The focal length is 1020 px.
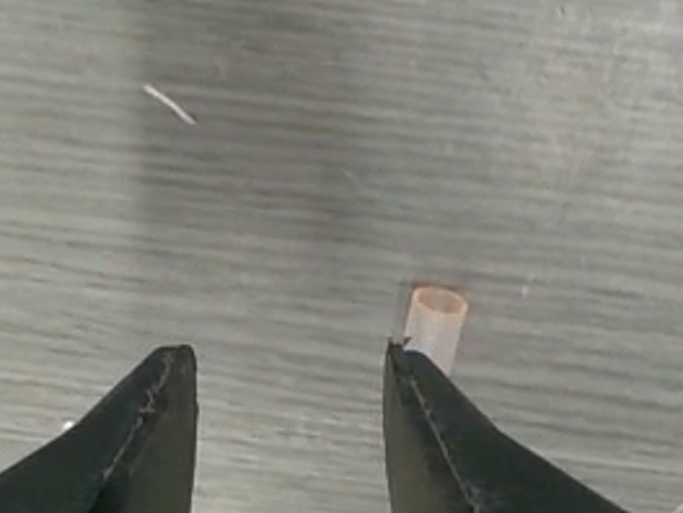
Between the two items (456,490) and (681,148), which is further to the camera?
(681,148)

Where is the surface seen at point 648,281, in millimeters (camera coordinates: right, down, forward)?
(56, 4, 188)

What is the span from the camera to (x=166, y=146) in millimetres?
177

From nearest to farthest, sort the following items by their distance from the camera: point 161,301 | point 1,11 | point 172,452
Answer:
1. point 172,452
2. point 1,11
3. point 161,301

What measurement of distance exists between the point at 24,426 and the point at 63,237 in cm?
4.3

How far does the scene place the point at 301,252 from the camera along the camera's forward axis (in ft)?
0.608

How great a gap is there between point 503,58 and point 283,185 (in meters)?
0.044

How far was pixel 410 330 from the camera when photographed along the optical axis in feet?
0.630

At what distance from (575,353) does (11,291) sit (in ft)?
0.351

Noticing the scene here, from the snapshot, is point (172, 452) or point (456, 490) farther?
point (172, 452)

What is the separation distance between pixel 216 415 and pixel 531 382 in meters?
0.062

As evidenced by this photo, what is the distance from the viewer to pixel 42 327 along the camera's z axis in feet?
0.630

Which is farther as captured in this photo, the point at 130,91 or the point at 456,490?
the point at 130,91

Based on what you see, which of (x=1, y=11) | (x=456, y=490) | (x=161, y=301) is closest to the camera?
(x=456, y=490)

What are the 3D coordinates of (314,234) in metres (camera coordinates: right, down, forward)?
(-0.005, -0.004, 0.184)

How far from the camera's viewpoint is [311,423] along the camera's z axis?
20.1cm

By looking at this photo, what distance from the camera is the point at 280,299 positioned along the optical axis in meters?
0.189

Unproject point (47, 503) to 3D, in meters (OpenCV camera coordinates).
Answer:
(-0.025, 0.021, 0.087)

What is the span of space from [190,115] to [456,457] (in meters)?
0.094

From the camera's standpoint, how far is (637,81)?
0.565 feet

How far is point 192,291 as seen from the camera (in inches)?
7.43

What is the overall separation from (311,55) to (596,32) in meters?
0.047

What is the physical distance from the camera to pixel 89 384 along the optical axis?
7.77 inches
